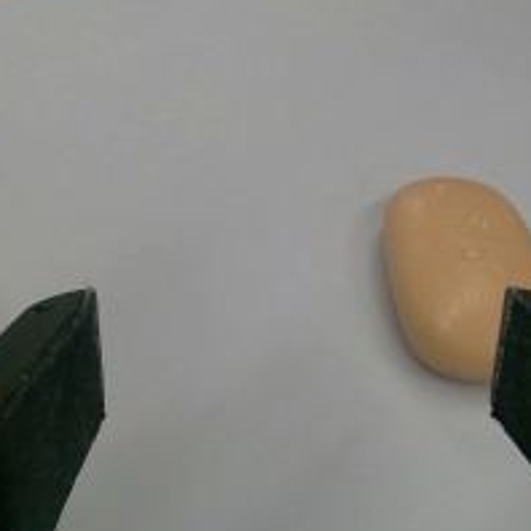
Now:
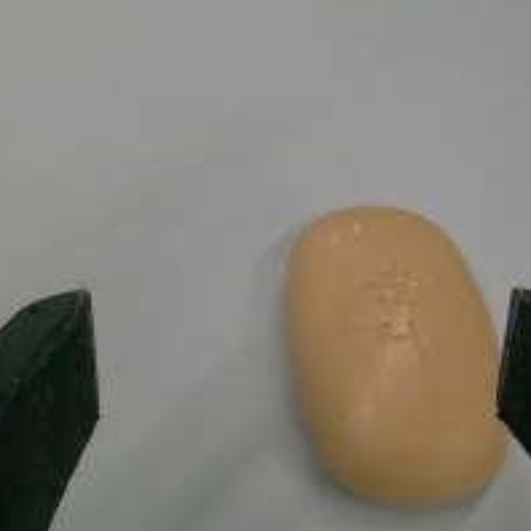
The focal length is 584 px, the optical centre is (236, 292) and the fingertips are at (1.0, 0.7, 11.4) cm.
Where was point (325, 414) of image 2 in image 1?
[420, 310]
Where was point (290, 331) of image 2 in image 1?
[387, 260]
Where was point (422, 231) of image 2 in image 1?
[490, 194]
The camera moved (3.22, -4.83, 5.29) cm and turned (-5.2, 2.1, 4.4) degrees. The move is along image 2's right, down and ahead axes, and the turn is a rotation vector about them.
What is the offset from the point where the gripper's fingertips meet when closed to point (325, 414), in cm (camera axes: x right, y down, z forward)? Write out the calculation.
Same point in image 1: (420, 310)
Lens distortion: small
Without the rotation = (420, 310) rotated by (5.2, -2.1, -4.4) degrees = (396, 244)
Disparity in y = 244 - 414 = -170 px
Pixels from centre = 244 - 292 = -48 px
Depth = (focal length × move down - pixels from centre × move ahead) / disparity = (584 × (-4.83) - (-48) × 5.29) / (-170) = (-2820.72 - (-253.92)) / (-170) = -2566.8 / (-170) = 15.1 cm
Right of the camera = (x - centre x) × depth / focal length = (325 - 236) × 15.1 / 584 = 2.3 cm
Down from the camera = (y - centre y) × depth / focal length = (414 - 292) × 15.1 / 584 = 3.2 cm
Offset = (right, down, depth) - fingertips = (2.3, 3.2, 15.1) - (1.0, 0.7, 11.4) = (1.3, 2.5, 3.7) cm
If I closed now, would that point be between the fingertips? no
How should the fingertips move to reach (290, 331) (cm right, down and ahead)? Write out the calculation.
Same point in image 1: (387, 260)
Lens distortion: small
Without the rotation = (387, 260) rotated by (5.2, -2.1, -4.4) degrees = (361, 196)
Disparity in y = 196 - 331 = -135 px
Pixels from centre = 196 - 292 = -96 px
Depth = (focal length × move down - pixels from centre × move ahead) / disparity = (584 × (-4.83) - (-96) × 5.29) / (-135) = (-2820.72 - (-507.84)) / (-135) = -2312.88 / (-135) = 17.1 cm
Right of the camera = (x - centre x) × depth / focal length = (290 - 236) × 17.1 / 584 = 1.6 cm
Down from the camera = (y - centre y) × depth / focal length = (331 - 292) × 17.1 / 584 = 1.1 cm
Offset = (right, down, depth) - fingertips = (1.6, 1.1, 17.1) - (1.0, 0.7, 11.4) = (0.6, 0.4, 5.7) cm
If I closed now, would that point be between the fingertips? no
